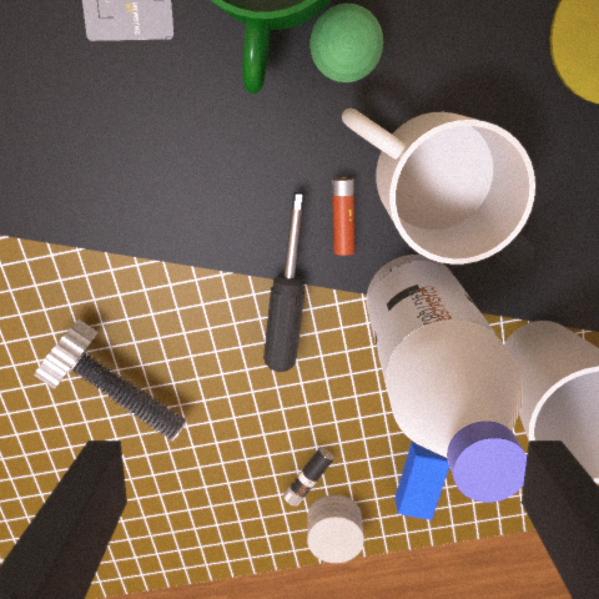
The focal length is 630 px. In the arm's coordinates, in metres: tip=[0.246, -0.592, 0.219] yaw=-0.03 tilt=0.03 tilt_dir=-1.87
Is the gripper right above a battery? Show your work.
Battery: pixel (343, 215)
Spot straight below the gripper: (315, 225)
Gap right in the picture ≈ 0.018 m
Gap up in the picture ≈ 0.011 m
Picture right, in the arm's axes = (cos(yaw), sin(yaw)) = (cos(-0.03), sin(-0.03)) = (1.000, -0.030)
Picture up, in the arm's axes = (-sin(yaw), cos(yaw)) = (0.030, 1.000)
Move = gap right · picture right + gap up · picture up = 0.018 · (1.000, -0.030) + 0.011 · (0.030, 1.000) = (0.018, 0.010) m
Goal = tip + move = (0.246, -0.592) + (0.018, 0.010) = (0.264, -0.582) m
Length of the move = √(0.018² + 0.010²) = 0.021 m
Lined up (within 0.02 m)? 0.021 ≥ 0.02, so no
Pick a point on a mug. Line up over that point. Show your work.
Mug: pixel (451, 184)
Spot straight below the gripper: (315, 225)
Gap right in the picture ≈ 0.088 m
Gap up in the picture ≈ 0.030 m
Picture right, in the arm's axes = (cos(yaw), sin(yaw)) = (cos(-0.03), sin(-0.03)) = (1.000, -0.030)
Picture up, in the arm's axes = (-sin(yaw), cos(yaw)) = (0.030, 1.000)
Move = gap right · picture right + gap up · picture up = 0.088 · (1.000, -0.030) + 0.030 · (0.030, 1.000) = (0.089, 0.027) m
Goal = tip + move = (0.246, -0.592) + (0.089, 0.027) = (0.335, -0.565) m
Length of the move = √(0.089² + 0.027²) = 0.093 m
Lined up already (within 0.02 m)? 0.093 ≥ 0.02, so no
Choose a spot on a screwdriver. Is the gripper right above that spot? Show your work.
Screwdriver: pixel (286, 302)
Spot straight below the gripper: (315, 225)
Gap right in the picture ≈ -0.020 m
Gap up in the picture ≈ -0.047 m
Picture right, in the arm's axes = (cos(yaw), sin(yaw)) = (cos(-0.03), sin(-0.03)) = (1.000, -0.030)
Picture up, in the arm's axes = (-sin(yaw), cos(yaw)) = (0.030, 1.000)
Move = gap right · picture right + gap up · picture up = -0.020 · (1.000, -0.030) + (-0.047) · (0.030, 1.000) = (-0.021, -0.046) m
Goal = tip + move = (0.246, -0.592) + (-0.021, -0.046) = (0.225, -0.638) m
Length of the move = √((-0.021)² + (-0.046)²) = 0.051 m
Lined up (within 0.02 m)? 0.051 ≥ 0.02, so no
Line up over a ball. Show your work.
Ball: pixel (346, 43)
Spot straight below the gripper: (315, 225)
Gap right in the picture ≈ 0.016 m
Gap up in the picture ≈ 0.114 m
Picture right, in the arm's axes = (cos(yaw), sin(yaw)) = (cos(-0.03), sin(-0.03)) = (1.000, -0.030)
Picture up, in the arm's axes = (-sin(yaw), cos(yaw)) = (0.030, 1.000)
Move = gap right · picture right + gap up · picture up = 0.016 · (1.000, -0.030) + 0.114 · (0.030, 1.000) = (0.019, 0.114) m
Goal = tip + move = (0.246, -0.592) + (0.019, 0.114) = (0.265, -0.478) m
Length of the move = √(0.019² + 0.114²) = 0.116 m
Lined up already (within 0.02 m)? 0.116 ≥ 0.02, so no
